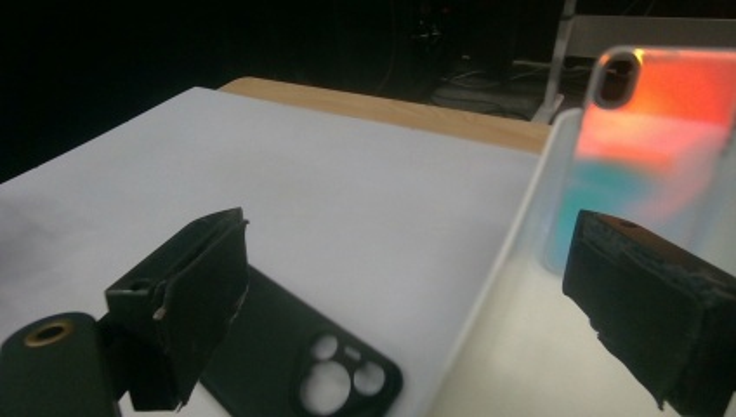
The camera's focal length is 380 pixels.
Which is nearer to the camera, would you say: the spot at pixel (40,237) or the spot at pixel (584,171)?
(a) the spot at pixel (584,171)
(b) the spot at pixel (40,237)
(a)

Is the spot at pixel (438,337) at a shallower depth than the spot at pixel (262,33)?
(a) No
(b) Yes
(b)

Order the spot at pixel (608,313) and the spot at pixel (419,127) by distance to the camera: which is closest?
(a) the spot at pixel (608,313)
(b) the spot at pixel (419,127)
(a)

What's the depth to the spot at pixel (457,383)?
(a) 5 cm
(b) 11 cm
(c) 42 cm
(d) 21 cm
(d)

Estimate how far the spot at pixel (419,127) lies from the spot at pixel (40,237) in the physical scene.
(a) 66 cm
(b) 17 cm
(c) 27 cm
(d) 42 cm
(d)

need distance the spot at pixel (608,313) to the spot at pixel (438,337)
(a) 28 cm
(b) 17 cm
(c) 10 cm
(b)

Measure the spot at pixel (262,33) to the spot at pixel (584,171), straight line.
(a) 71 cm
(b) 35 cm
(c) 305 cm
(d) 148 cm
(d)

